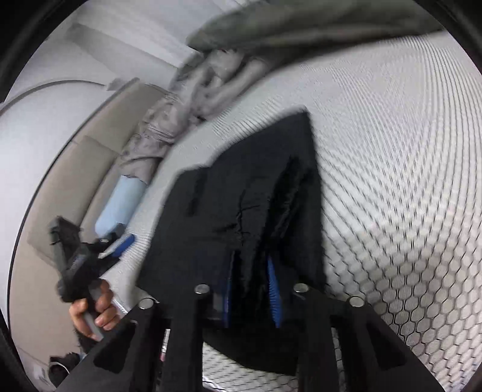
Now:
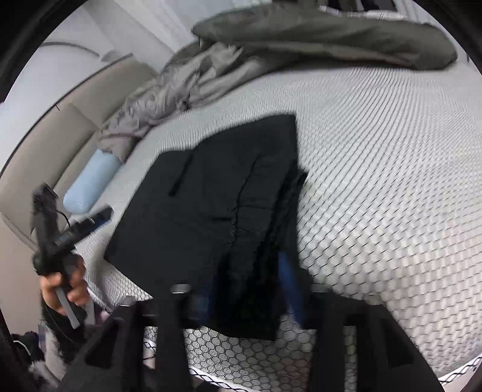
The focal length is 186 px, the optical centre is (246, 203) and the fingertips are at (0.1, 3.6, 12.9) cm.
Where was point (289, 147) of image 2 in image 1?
[306, 149]
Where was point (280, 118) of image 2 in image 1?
[291, 117]
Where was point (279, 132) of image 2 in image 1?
[294, 136]
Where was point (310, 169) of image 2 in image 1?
[332, 170]
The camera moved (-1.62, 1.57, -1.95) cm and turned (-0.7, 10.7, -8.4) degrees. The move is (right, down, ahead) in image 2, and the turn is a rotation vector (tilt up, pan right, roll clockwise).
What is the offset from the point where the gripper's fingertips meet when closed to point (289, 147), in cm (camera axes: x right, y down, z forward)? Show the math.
In image 1: (306, 149)
Lens distortion: too large to triangulate
Depth: about 22.8 cm
Right of the camera: about 5.6 cm
Down from the camera: about -7.3 cm
Offset = (right, down, depth) - fingertips = (5.6, -7.3, 22.8) - (0.1, 3.6, 12.9) = (5.5, -10.9, 9.9) cm
Between the fingers? no
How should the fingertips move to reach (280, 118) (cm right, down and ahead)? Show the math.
In image 1: (291, 117)
Lens distortion: too large to triangulate
Depth: about 27.4 cm
Right of the camera: about 5.4 cm
Down from the camera: about -13.8 cm
Offset = (right, down, depth) - fingertips = (5.4, -13.8, 27.4) - (0.1, 3.6, 12.9) = (5.3, -17.4, 14.5) cm
Between the fingers? no
